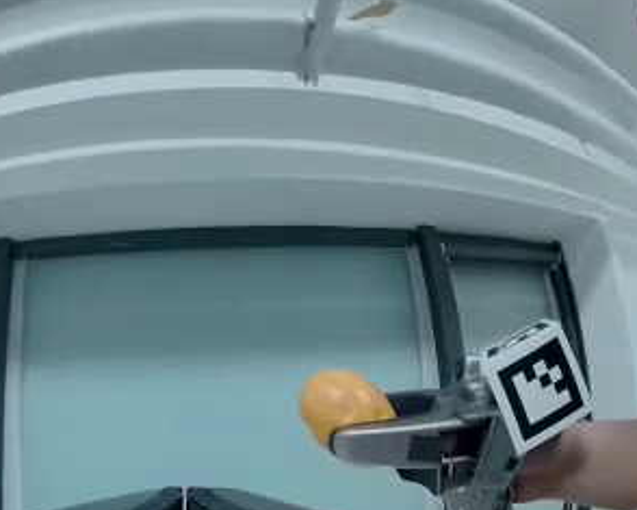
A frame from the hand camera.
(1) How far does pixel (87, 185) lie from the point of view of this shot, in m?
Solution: 0.805 m
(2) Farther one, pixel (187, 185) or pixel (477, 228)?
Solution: pixel (477, 228)
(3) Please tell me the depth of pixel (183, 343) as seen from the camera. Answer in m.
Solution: 1.032 m
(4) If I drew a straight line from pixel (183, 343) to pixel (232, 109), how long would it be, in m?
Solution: 0.795 m
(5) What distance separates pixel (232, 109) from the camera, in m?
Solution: 1.001 m
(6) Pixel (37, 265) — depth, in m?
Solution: 0.956 m
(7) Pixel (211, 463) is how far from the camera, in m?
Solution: 0.902 m
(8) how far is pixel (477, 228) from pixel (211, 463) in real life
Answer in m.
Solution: 1.457 m
